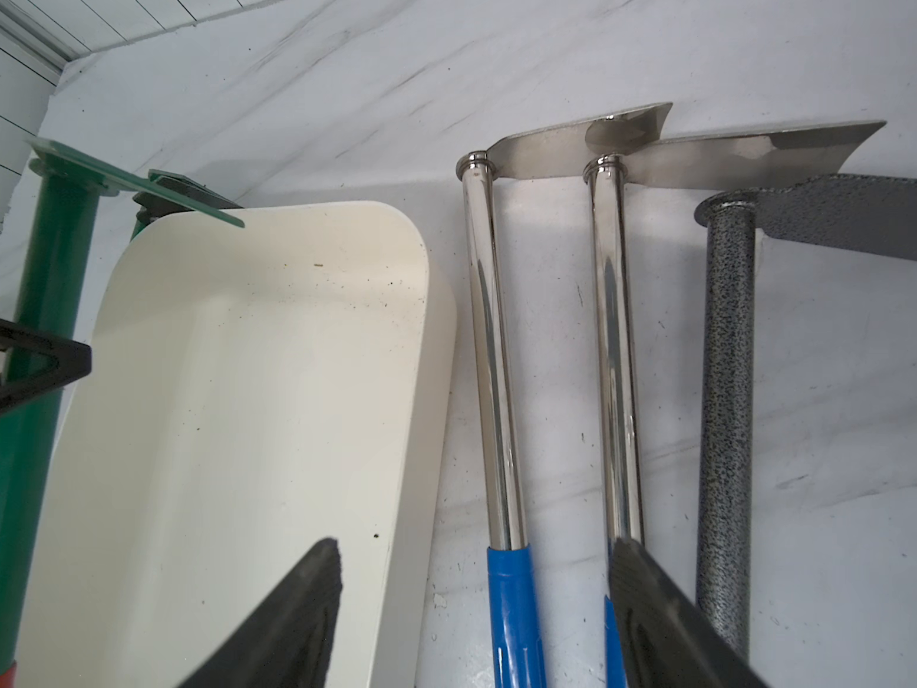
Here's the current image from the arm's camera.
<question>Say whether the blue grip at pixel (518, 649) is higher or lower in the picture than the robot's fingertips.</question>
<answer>lower</answer>
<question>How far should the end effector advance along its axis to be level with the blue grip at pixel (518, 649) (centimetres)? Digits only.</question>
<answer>5.5</answer>
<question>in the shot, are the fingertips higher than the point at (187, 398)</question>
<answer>no</answer>
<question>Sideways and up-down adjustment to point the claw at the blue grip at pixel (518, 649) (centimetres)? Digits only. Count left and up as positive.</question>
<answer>(-2.0, -14.4)</answer>
